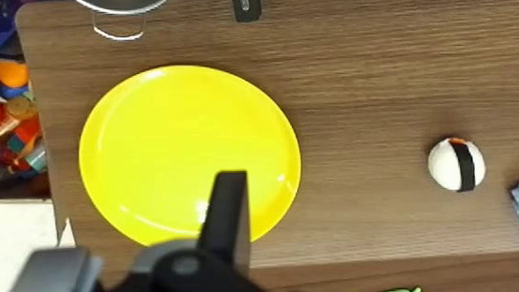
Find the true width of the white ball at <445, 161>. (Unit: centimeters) ~5 centimeters
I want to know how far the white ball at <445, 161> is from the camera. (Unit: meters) ~0.58 meters
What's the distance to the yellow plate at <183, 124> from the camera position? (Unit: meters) ~0.58 meters
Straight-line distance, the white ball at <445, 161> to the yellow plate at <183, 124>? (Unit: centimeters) ~22 centimeters
